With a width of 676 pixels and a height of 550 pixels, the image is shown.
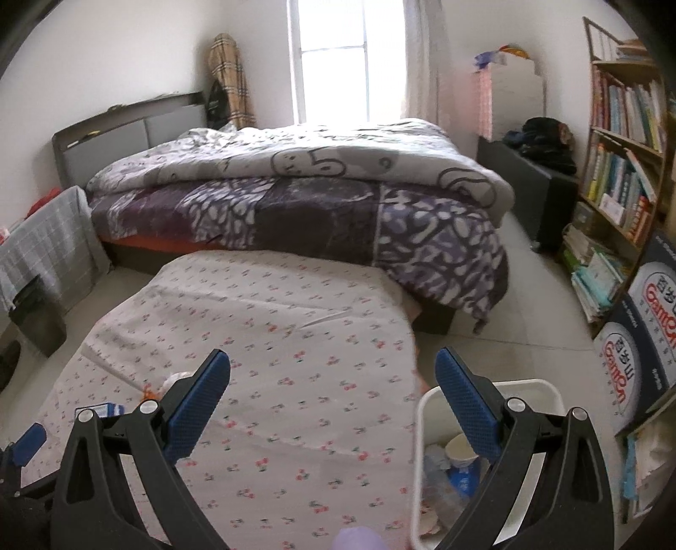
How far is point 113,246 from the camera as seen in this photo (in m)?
0.944

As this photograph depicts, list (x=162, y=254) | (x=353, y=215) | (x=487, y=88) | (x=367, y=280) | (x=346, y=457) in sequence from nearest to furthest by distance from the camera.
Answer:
(x=346, y=457)
(x=367, y=280)
(x=353, y=215)
(x=162, y=254)
(x=487, y=88)

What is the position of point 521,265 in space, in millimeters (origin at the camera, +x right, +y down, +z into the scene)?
(797, -63, 891)

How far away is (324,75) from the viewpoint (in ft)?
6.426

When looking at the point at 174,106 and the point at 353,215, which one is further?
the point at 174,106

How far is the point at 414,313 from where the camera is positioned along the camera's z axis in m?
0.584

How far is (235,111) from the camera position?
202.0 cm

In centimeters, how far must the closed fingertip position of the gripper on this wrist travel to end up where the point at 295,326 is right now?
24.5

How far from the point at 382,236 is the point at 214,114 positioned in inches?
91.24

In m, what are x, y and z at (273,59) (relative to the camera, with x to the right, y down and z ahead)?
(-0.593, -2.207, 1.857)

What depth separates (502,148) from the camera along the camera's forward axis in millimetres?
1251

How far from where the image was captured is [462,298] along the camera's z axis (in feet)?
1.515

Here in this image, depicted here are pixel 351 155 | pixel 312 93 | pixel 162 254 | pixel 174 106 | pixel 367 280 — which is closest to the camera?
pixel 367 280

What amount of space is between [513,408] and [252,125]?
295.6 cm

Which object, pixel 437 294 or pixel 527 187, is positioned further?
pixel 527 187

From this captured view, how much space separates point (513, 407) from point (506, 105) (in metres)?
2.080

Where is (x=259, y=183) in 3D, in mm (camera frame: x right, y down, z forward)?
(-194, -256, 637)

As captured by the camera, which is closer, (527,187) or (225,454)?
(225,454)

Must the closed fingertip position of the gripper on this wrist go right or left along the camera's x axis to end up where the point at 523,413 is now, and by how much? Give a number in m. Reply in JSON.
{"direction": "right", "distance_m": 0.059}

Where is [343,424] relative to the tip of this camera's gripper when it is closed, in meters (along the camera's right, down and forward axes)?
(0.011, 0.121, 0.127)

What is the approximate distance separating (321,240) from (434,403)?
368mm

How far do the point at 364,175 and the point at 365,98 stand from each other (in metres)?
2.069

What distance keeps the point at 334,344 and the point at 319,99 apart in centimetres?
259.9

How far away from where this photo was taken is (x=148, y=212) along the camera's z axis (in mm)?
682

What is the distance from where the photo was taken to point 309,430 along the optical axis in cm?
25.2

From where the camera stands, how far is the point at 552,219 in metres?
0.814

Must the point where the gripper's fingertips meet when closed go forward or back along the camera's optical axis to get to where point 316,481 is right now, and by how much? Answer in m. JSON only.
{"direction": "forward", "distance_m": 0.077}
